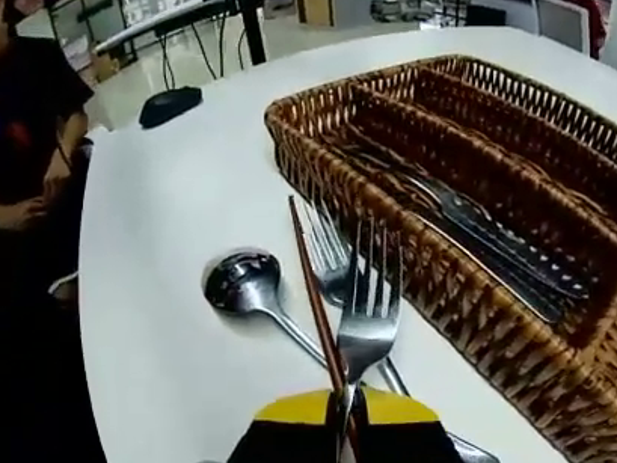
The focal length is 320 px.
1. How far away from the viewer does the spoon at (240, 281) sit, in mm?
173 mm
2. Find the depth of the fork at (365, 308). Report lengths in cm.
14.6 cm
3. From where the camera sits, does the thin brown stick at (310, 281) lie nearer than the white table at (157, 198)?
yes
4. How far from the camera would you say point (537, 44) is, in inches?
22.2 in
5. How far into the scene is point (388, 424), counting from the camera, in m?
0.080 m
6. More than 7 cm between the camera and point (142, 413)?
yes
